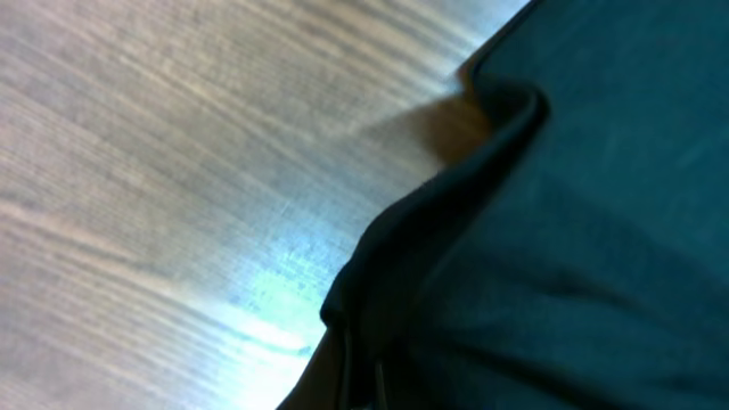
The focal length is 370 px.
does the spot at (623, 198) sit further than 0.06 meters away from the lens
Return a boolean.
true
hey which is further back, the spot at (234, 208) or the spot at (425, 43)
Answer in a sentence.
Between the spot at (234, 208) and the spot at (425, 43), the one lying at greater depth is the spot at (234, 208).
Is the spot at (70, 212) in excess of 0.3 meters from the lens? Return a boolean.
false
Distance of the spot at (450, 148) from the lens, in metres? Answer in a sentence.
The spot at (450, 148) sits 0.151 meters from the camera.
